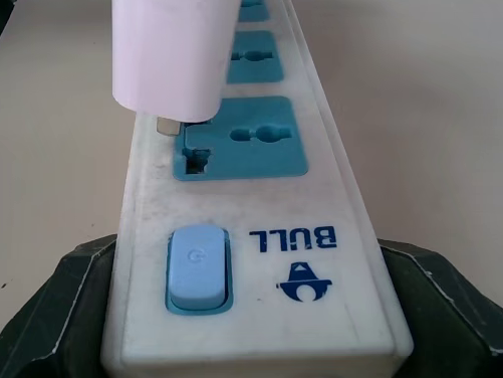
If the picture were rotated 270 degrees clockwise, would the power strip near (308, 326) appear above or below the pale blue switch button near (197, 276)? Format: JSON Answer: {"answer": "above"}
Were the power strip near (308, 326) and the pale blue switch button near (197, 276) swapped, would the camera then see the power strip near (308, 326) to the right or left of the pale blue switch button near (197, 276)? Format: JSON Answer: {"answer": "left"}
